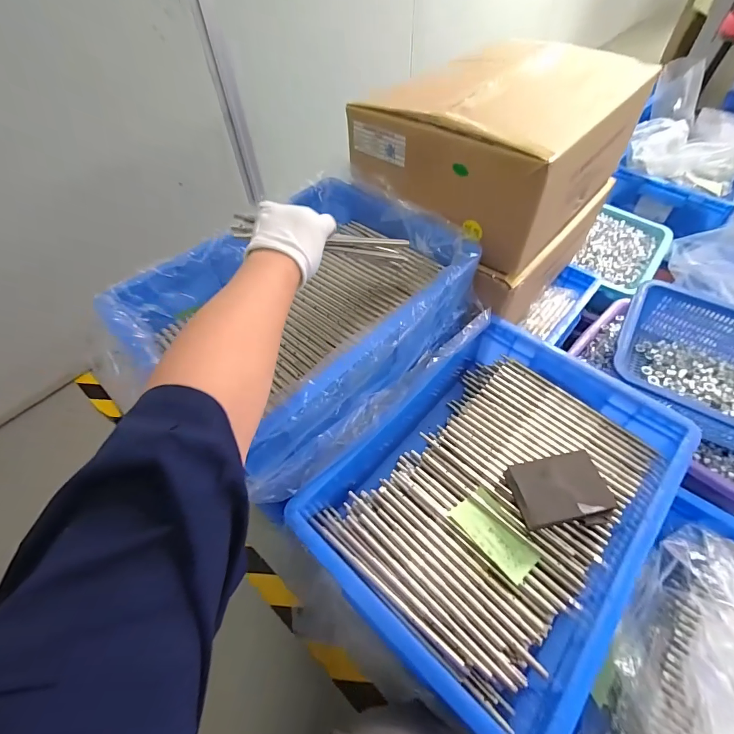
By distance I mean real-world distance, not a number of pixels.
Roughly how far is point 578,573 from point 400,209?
502 mm

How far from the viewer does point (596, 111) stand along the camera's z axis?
489 millimetres

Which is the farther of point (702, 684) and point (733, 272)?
point (733, 272)

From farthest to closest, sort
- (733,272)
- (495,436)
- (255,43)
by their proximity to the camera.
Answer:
1. (255,43)
2. (733,272)
3. (495,436)

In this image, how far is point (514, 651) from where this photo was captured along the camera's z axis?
357 mm

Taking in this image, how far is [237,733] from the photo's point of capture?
0.664 meters

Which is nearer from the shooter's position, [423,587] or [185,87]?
[423,587]

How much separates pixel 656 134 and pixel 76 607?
1368 mm

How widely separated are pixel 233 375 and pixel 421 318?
0.770ft

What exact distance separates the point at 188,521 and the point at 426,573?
0.308 m

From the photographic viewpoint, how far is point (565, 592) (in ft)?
1.294

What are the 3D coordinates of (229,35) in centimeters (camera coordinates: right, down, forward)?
(-32.8, -78.8, 89.4)

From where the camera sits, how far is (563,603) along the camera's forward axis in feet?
1.279

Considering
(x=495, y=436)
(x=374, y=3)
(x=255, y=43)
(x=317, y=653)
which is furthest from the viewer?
(x=374, y=3)

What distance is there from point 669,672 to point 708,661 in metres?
0.048

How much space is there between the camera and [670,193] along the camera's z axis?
0.961m

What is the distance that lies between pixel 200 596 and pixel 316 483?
254 millimetres

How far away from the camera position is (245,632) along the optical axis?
70.2 centimetres

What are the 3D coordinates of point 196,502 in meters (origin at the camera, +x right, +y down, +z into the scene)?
(-0.082, 0.065, 0.182)

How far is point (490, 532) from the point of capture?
0.424 m

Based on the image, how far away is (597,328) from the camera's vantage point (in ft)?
2.396

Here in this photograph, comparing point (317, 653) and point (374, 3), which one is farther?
point (374, 3)

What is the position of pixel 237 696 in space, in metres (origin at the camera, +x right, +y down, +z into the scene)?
(-0.233, 0.594, 0.677)
